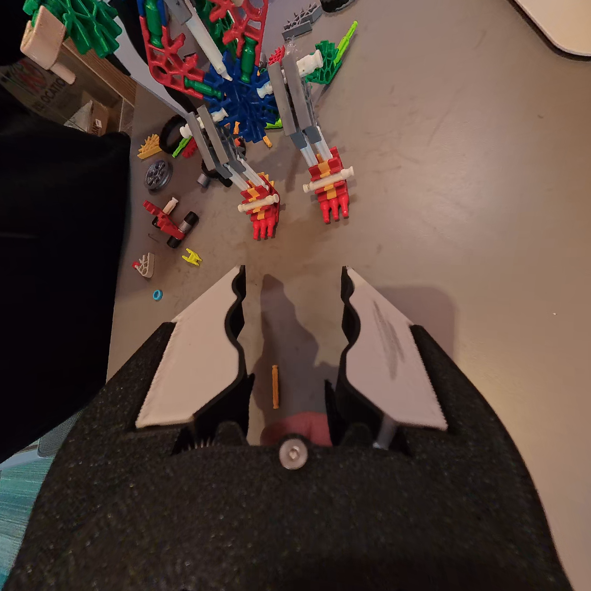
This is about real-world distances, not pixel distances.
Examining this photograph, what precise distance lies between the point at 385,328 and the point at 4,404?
0.933ft

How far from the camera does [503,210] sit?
0.410ft

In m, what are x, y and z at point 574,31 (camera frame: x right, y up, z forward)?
(0.142, 0.134, 0.126)

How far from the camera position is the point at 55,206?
22.7 centimetres

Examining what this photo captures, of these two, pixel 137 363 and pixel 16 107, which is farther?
pixel 16 107

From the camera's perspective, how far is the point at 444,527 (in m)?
0.042

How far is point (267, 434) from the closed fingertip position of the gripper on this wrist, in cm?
10.2

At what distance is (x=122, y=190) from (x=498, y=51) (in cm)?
36.0

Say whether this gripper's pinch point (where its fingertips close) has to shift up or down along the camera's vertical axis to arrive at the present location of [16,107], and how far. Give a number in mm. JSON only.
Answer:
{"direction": "up", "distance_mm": 162}

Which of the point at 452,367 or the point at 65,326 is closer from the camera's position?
the point at 452,367

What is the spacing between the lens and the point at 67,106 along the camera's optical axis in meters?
2.202

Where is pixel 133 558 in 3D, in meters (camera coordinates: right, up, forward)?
(-0.025, -0.041, 0.038)

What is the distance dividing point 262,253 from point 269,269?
0.053 feet

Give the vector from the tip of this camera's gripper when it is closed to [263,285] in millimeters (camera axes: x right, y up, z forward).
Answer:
(-24, -8, 28)

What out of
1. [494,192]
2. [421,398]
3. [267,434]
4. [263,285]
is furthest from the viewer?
[263,285]

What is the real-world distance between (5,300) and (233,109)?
0.224 m

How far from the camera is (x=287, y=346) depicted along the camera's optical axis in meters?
0.161

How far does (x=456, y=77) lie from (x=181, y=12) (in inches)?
6.10

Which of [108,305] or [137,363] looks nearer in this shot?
[137,363]

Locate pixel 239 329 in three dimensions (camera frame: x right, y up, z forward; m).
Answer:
(-0.024, -0.015, 0.105)

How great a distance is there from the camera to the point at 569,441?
98 mm

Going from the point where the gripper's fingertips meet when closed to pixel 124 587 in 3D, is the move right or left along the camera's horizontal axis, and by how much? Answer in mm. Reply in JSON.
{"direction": "left", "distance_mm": 25}

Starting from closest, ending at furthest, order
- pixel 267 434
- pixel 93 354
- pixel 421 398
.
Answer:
1. pixel 421 398
2. pixel 267 434
3. pixel 93 354

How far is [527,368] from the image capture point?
0.108m

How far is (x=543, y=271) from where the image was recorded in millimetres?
113

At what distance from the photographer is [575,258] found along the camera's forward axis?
10.9 cm
